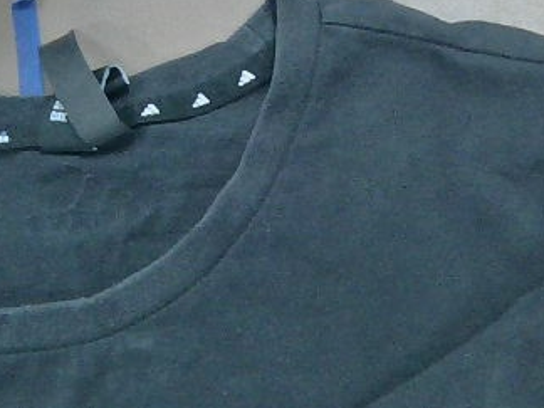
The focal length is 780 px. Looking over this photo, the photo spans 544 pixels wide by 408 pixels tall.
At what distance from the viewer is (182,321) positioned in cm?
26.7

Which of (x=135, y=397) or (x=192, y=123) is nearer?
(x=135, y=397)

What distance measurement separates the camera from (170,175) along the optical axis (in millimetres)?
281

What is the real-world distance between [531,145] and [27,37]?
0.193 metres

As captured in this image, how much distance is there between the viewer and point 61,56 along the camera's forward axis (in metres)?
0.287

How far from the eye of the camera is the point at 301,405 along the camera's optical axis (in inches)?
10.16

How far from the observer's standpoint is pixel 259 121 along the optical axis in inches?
11.01

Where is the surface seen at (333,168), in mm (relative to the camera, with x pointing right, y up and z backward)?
(22, 12, -275)

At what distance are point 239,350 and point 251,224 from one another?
4.4cm

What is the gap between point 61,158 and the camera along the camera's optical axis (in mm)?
286

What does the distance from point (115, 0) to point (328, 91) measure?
3.66 inches

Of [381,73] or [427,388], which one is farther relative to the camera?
[381,73]

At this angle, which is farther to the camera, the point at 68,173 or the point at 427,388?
the point at 68,173

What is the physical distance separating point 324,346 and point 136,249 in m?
0.075

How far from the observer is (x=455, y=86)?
0.907 ft

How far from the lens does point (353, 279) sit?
0.265 meters

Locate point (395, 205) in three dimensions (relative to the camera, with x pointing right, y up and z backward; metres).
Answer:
(0.043, -0.001, -0.270)

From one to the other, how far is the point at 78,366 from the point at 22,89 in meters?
0.109

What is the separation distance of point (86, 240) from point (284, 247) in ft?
0.235

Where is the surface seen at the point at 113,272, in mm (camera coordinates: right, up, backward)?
(-56, -24, -275)

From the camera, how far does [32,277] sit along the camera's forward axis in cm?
27.7
